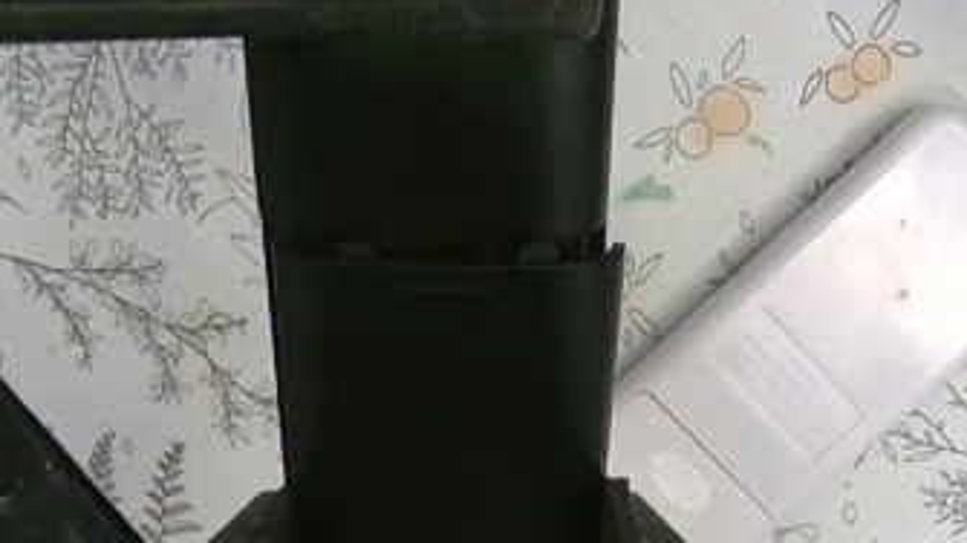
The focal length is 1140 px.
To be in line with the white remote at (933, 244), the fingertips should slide 4.4 inches right.
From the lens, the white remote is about 10.5 inches away.
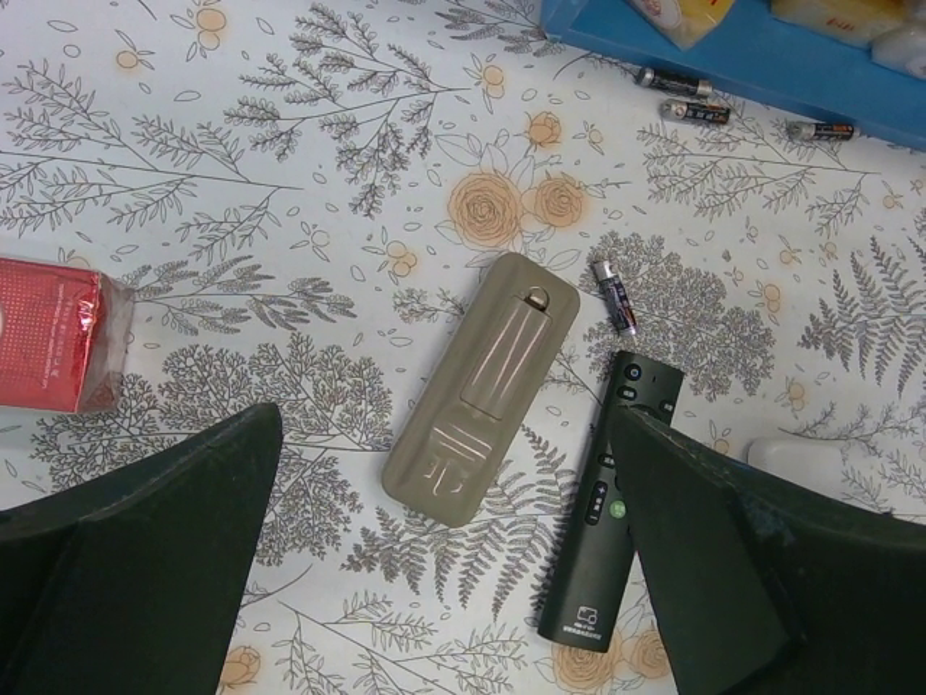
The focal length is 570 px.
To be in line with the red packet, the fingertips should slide 5.7 inches left.
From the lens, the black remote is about 11.1 inches away.
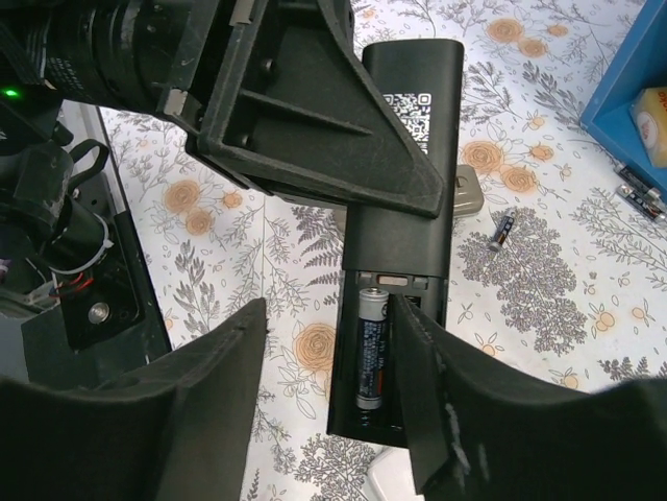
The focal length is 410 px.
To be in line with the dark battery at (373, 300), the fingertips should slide 0.6 inches right.
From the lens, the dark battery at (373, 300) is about 5.6 inches away.
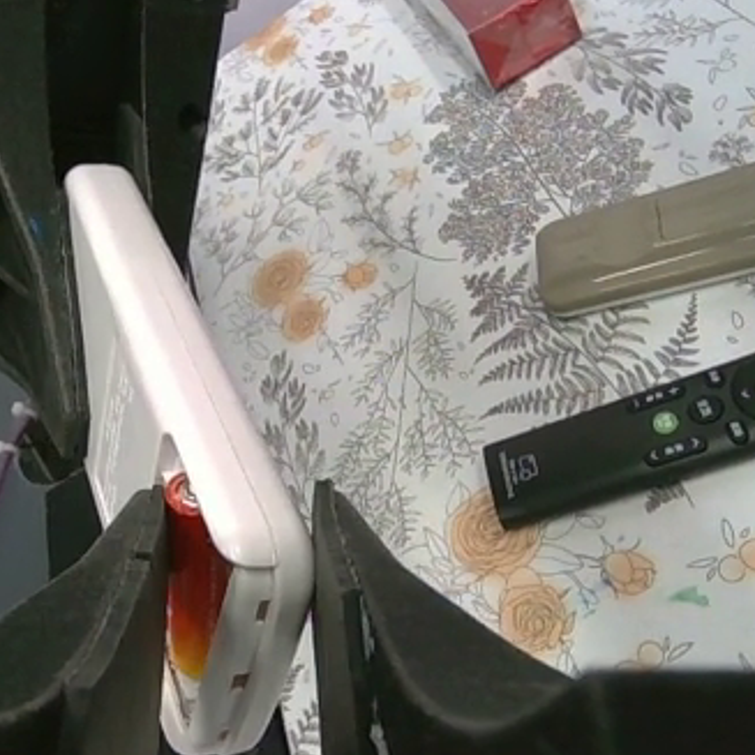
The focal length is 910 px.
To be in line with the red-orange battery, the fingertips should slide 0.3 inches left.
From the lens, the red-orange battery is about 5.3 inches away.
